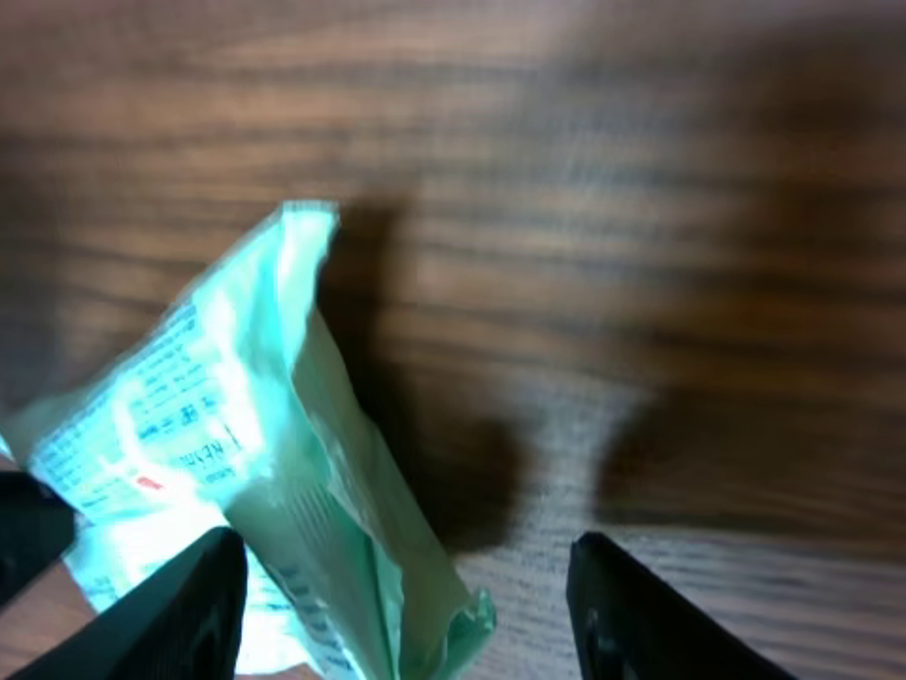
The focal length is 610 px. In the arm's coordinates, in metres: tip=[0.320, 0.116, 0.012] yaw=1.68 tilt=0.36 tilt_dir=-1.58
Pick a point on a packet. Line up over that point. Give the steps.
Packet: pixel (218, 433)
Where the gripper would land: (449, 489)
Offset right in the image ~ -0.034 m
Offset up in the image ~ 0.016 m
Image right, in the arm's axes = (cos(yaw), sin(yaw)) = (cos(1.68), sin(1.68)) = (-0.109, 0.994)
Image up, in the arm's axes = (-sin(yaw), cos(yaw)) = (-0.994, -0.109)
Move = offset right * image right + offset up * image up = -0.034 * (-0.109, 0.994) + 0.016 * (-0.994, -0.109) = (-0.012, -0.036) m
Goal = tip + move = (0.320, 0.116) + (-0.012, -0.036) = (0.308, 0.080) m
Length of the move = sqrt((-0.012)**2 + (-0.036)**2) = 0.038 m
Lined up before the move (within 0.02 m)? 0.038 >= 0.02, so no
